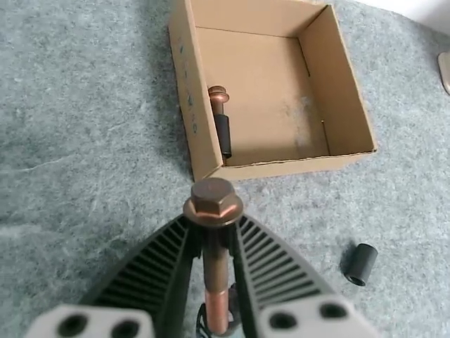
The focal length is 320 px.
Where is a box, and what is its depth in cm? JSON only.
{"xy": [275, 53], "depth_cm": 33.0}
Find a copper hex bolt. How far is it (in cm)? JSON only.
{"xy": [213, 207], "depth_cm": 10.7}
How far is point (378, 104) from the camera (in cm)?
37.2
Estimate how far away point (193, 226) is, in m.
0.111
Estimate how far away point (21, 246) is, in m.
0.198
